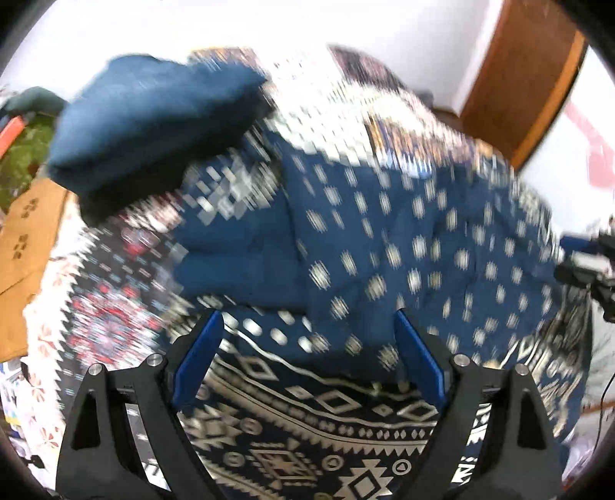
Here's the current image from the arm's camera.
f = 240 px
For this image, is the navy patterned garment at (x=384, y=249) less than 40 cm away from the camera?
Yes
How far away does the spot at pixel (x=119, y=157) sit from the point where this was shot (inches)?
Approximately 6.1 in
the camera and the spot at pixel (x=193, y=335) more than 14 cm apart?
No
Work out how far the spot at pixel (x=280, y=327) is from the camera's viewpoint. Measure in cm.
Approximately 15.1 cm
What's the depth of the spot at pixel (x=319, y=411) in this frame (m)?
Approximately 0.118 m
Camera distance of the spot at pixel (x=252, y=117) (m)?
Approximately 0.211 m
